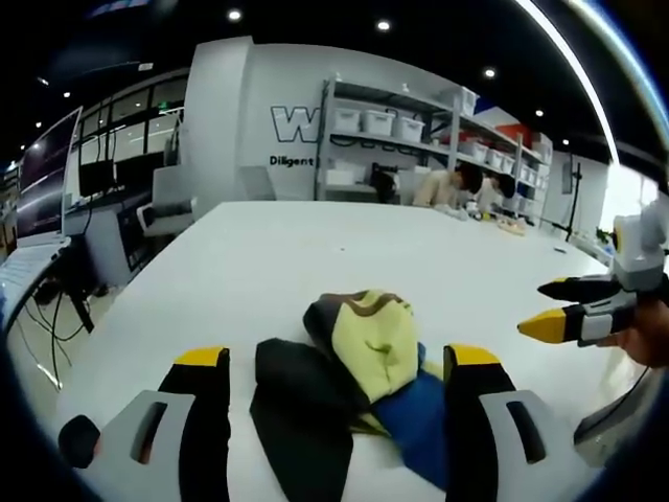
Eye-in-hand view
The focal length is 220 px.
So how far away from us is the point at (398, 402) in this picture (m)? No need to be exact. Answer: Its depth is about 0.16 m.
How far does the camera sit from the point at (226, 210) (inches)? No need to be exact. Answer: Roughly 33 in.
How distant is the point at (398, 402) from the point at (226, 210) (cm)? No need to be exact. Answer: I get 90 cm.
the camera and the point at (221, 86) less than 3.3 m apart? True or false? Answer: true
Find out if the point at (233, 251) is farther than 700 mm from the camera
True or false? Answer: false
